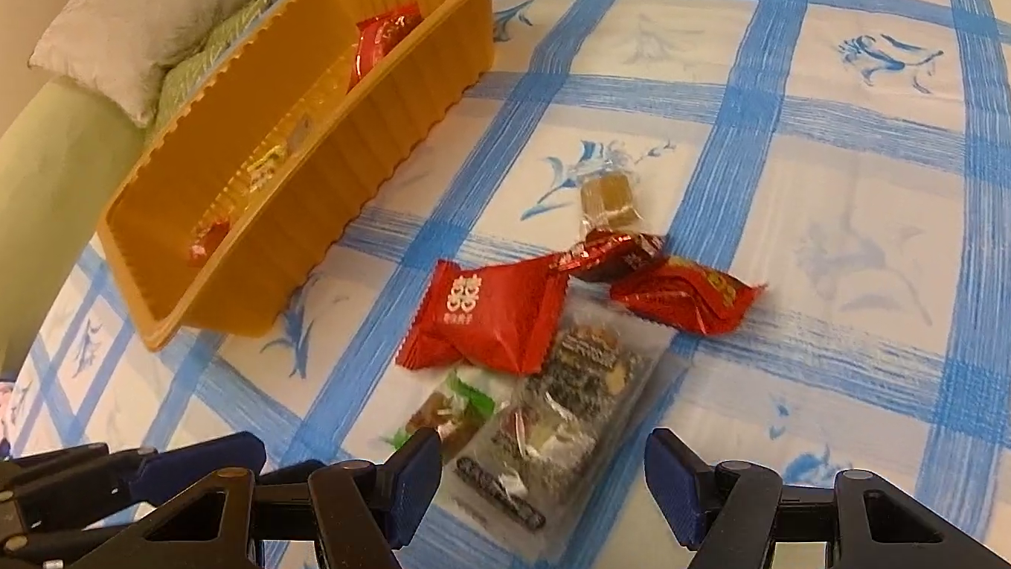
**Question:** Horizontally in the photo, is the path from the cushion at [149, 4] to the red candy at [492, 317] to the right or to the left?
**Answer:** right

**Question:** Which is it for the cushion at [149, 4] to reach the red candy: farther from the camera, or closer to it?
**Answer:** closer

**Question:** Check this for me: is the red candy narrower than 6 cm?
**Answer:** yes

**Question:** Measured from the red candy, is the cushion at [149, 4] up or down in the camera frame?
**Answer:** up

